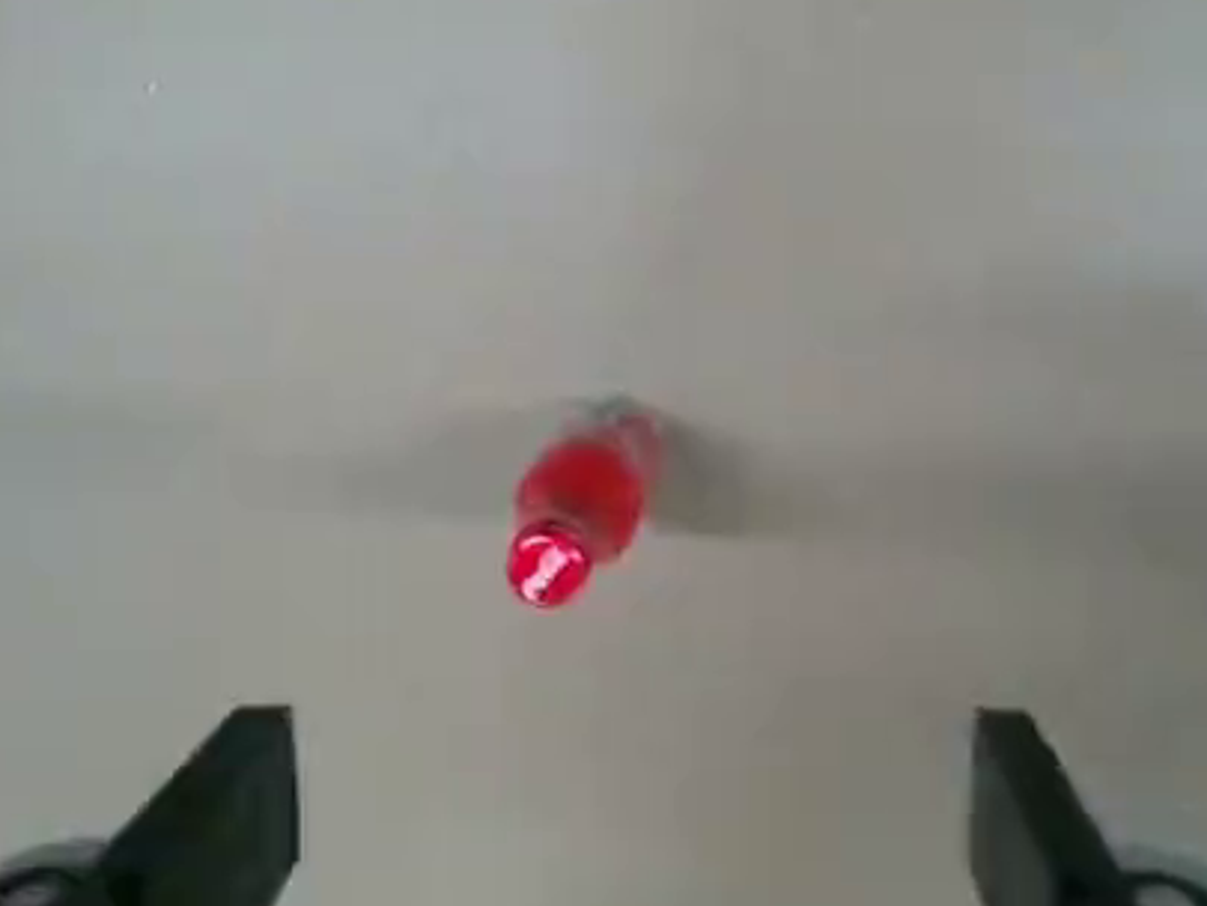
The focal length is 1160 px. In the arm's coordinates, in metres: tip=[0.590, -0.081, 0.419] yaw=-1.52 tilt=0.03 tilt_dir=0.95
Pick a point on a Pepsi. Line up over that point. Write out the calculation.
Pepsi: at (579, 511)
Where the gripper would land: (719, 359)
Offset right in the picture ≈ -0.048 m
Offset up in the picture ≈ -0.039 m
Picture right, in the arm's axes = (cos(yaw), sin(yaw)) = (cos(-1.52), sin(-1.52)) = (0.051, -0.999)
Picture up, in the arm's axes = (-sin(yaw), cos(yaw)) = (0.999, 0.051)
Move = offset right × picture right + offset up × picture up = -0.048 × (0.051, -0.999) + (-0.039) × (0.999, 0.051) = (-0.041, 0.046) m
Target = tip + move = (0.590, -0.081) + (-0.041, 0.046) = (0.549, -0.035) m
Length of the move = √((-0.041)² + 0.046²) = 0.062 m
Already lined up (within 0.02 m)? 0.062 ≥ 0.02, so no
